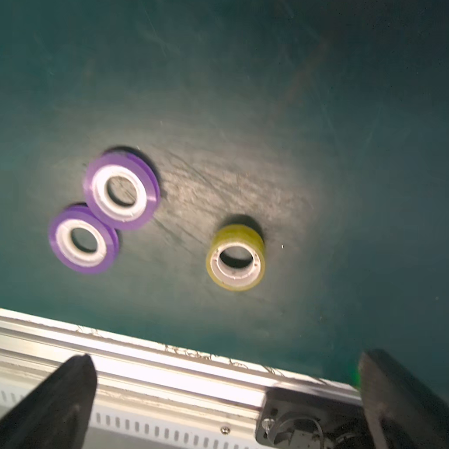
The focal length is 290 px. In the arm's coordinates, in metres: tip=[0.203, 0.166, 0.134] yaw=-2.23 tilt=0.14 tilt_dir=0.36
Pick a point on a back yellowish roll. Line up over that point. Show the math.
Back yellowish roll: pixel (238, 280)
Going straight down, the gripper lands at: (244, 216)
Error right in the picture ≈ -0.002 m
Error up in the picture ≈ -0.046 m
Picture right, in the arm's axes = (cos(yaw), sin(yaw)) = (cos(-2.23), sin(-2.23)) = (-0.612, -0.790)
Picture up, in the arm's axes = (-sin(yaw), cos(yaw)) = (0.790, -0.612)
Move = error right × picture right + error up × picture up = -0.002 × (-0.612, -0.790) + (-0.046) × (0.790, -0.612) = (-0.035, 0.030) m
Target = tip + move = (0.203, 0.166) + (-0.035, 0.030) = (0.168, 0.196) m
Length of the move = √((-0.035)² + 0.030²) = 0.046 m
Lined up already (within 0.02 m)? 0.046 ≥ 0.02, so no
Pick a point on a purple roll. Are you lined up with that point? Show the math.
Purple roll: pixel (86, 261)
Going straight down, the gripper lands at: (244, 216)
Error right in the picture ≈ -0.126 m
Error up in the picture ≈ -0.042 m
Picture right, in the arm's axes = (cos(yaw), sin(yaw)) = (cos(-2.23), sin(-2.23)) = (-0.612, -0.790)
Picture up, in the arm's axes = (-sin(yaw), cos(yaw)) = (0.790, -0.612)
Move = error right × picture right + error up × picture up = -0.126 × (-0.612, -0.790) + (-0.042) × (0.790, -0.612) = (0.044, 0.125) m
Target = tip + move = (0.203, 0.166) + (0.044, 0.125) = (0.247, 0.291) m
Length of the move = √(0.044² + 0.125²) = 0.133 m
Lined up (within 0.02 m)? 0.133 ≥ 0.02, so no
